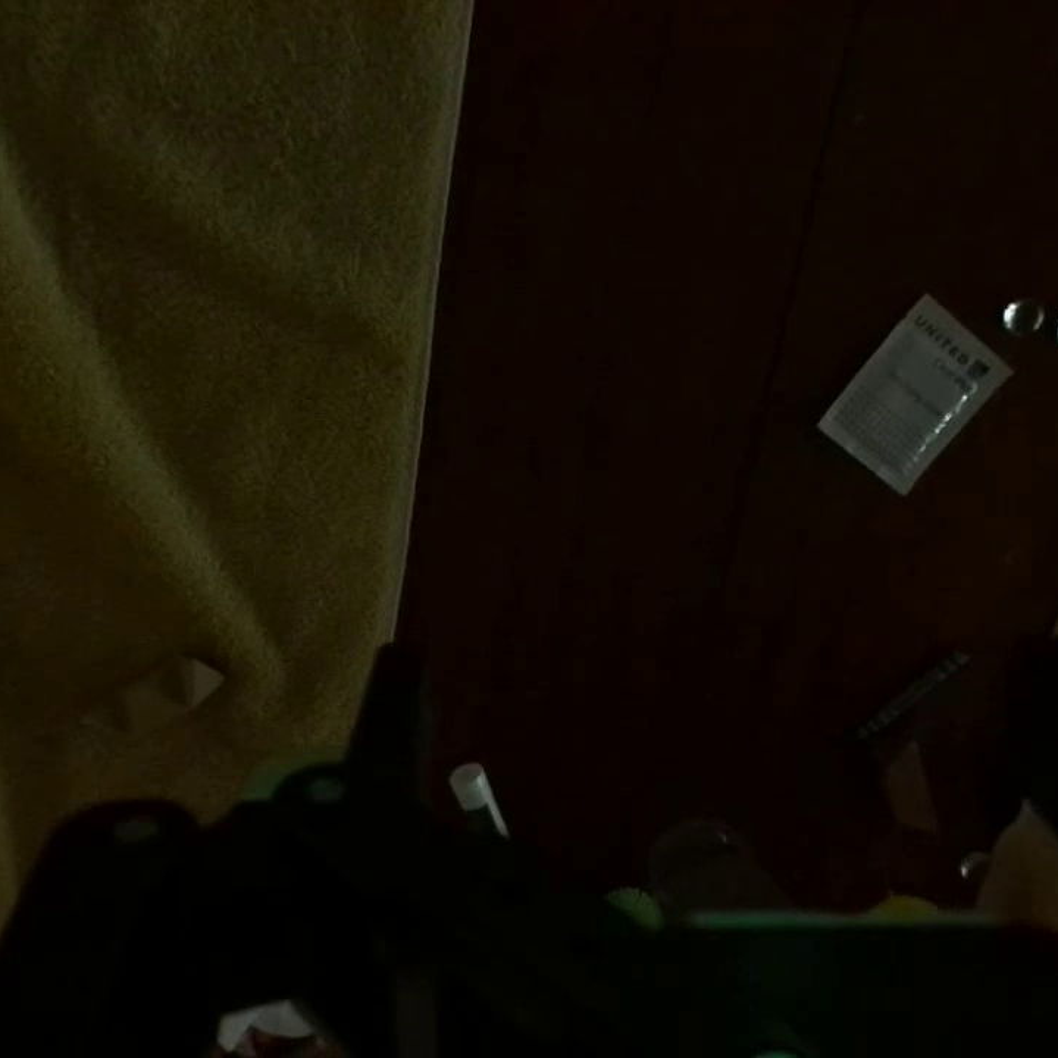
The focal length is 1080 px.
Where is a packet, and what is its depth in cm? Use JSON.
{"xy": [913, 394], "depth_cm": 50.9}
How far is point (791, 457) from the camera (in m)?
0.52
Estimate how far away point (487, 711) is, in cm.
55.9
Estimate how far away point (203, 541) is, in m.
0.49
